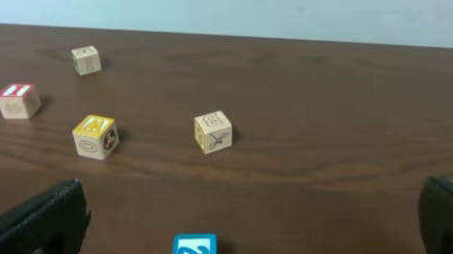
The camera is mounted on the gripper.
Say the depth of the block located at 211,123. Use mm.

The camera is 354 millimeters from the block located at 211,123.

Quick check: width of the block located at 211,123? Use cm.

Best guess: 4.0 centimeters.

